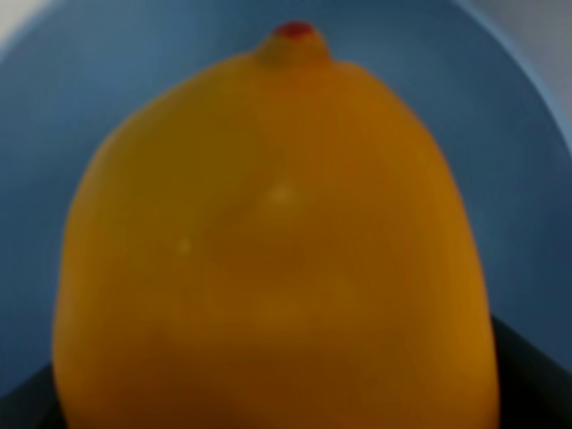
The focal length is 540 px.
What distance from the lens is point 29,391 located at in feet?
0.278

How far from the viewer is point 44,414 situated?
0.258 ft

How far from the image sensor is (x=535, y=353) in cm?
9.8

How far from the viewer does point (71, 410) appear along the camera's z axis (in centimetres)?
8.2

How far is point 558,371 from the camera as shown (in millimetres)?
92

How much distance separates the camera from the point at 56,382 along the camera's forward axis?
0.285 feet

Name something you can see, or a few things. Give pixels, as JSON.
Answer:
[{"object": "mango", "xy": [278, 250]}]

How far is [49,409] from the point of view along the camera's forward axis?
3.15 inches
